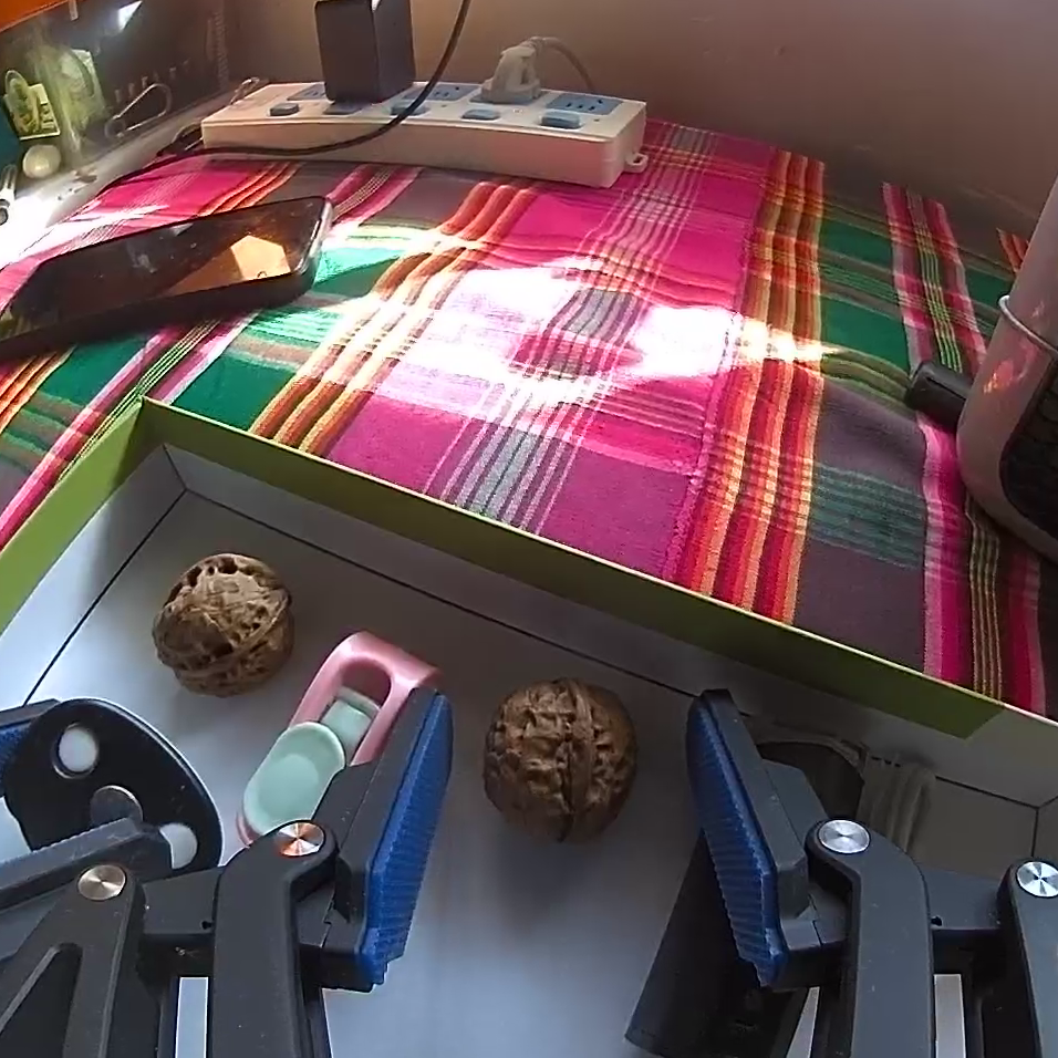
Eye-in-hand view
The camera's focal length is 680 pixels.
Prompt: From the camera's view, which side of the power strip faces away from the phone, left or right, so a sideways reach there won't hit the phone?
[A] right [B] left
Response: A

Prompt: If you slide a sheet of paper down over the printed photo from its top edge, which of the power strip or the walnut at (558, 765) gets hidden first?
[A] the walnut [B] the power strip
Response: B

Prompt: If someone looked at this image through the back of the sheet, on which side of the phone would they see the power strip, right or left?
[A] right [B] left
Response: B

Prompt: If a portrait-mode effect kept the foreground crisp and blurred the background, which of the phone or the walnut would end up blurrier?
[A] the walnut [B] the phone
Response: B

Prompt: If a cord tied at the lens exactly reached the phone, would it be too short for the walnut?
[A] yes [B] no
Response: B

